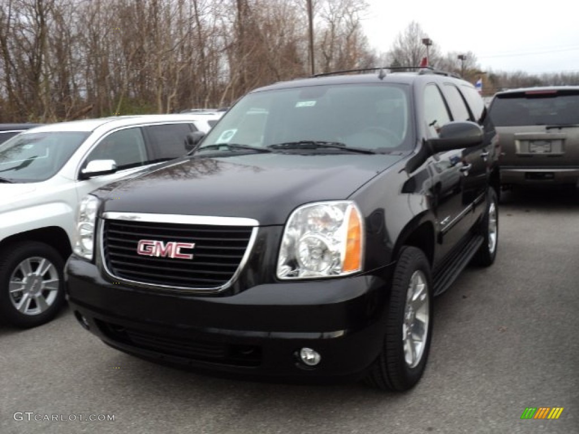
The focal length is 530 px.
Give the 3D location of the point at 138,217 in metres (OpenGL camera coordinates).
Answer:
(-0.79, 0.00, -2.78)

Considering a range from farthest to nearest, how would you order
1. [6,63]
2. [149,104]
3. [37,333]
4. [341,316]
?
[149,104]
[6,63]
[37,333]
[341,316]

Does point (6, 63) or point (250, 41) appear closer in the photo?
point (6, 63)

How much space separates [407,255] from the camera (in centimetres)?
294

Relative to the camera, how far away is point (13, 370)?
11.8 feet

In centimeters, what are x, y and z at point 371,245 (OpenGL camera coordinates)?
(40, -14, -260)

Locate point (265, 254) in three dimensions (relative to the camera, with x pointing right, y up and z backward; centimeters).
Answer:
(-11, -18, -250)

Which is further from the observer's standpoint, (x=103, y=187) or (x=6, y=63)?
(x=6, y=63)

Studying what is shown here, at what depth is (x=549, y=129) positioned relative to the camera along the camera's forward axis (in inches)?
311

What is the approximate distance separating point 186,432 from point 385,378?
1.09m

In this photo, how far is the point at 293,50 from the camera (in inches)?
1133

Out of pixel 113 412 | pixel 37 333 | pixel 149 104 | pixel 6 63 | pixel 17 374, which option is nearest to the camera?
pixel 113 412

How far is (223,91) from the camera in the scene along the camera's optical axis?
24203 millimetres

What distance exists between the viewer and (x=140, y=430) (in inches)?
110

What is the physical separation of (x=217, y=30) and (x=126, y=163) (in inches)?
715

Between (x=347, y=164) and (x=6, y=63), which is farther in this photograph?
(x=6, y=63)

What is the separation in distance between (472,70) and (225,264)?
66.6 m

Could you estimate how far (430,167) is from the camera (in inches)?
137

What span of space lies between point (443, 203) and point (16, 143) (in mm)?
4406

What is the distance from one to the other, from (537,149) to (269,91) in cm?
535

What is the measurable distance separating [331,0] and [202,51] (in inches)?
746

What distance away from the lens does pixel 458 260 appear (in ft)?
14.2

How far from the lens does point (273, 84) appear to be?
4.66 meters
